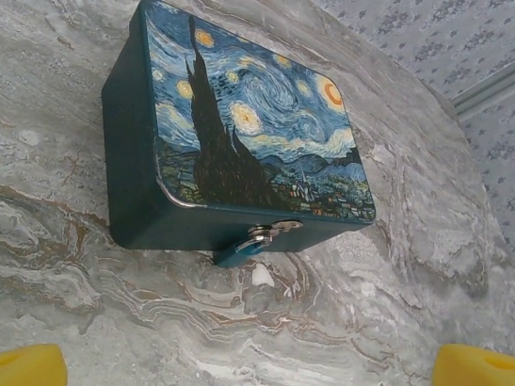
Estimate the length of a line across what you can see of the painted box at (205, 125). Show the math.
True span ~ 18.3 cm
Endpoints: (103, 124), (351, 127)
Span in the image = sqrt((351 - 103)**2 + (127 - 124)**2) = 248 px
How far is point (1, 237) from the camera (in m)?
0.19
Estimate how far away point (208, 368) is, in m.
0.23
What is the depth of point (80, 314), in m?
0.20
